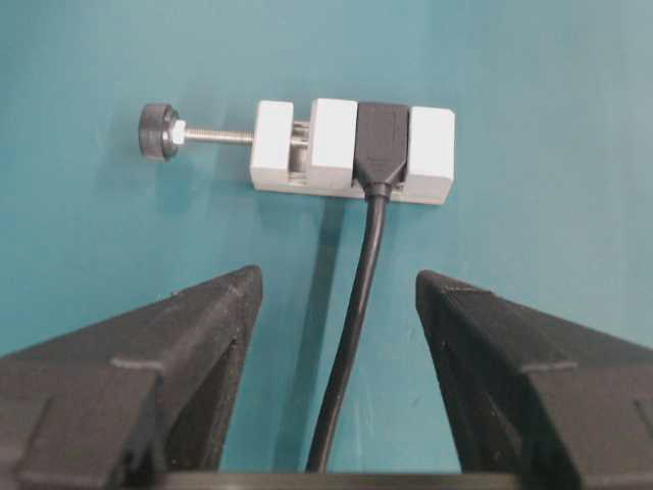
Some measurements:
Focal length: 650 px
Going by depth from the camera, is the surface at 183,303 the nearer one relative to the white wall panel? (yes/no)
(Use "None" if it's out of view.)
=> None
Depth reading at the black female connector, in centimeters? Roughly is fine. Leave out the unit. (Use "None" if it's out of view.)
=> 21
